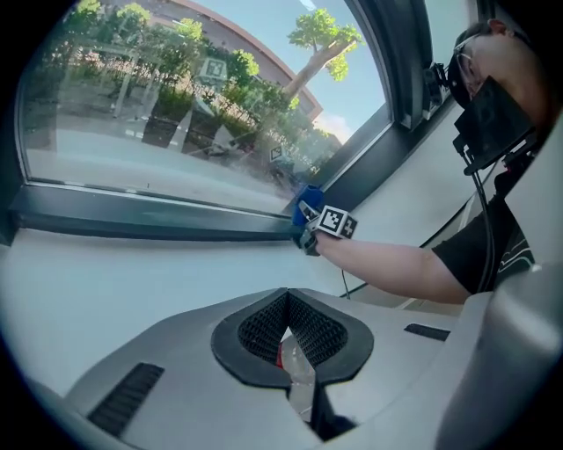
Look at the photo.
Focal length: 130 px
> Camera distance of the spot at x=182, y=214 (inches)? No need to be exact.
10 in.
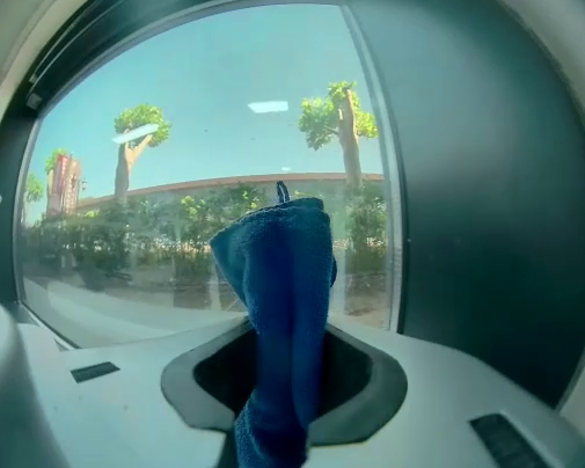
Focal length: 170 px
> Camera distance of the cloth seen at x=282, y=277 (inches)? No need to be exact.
3 in.
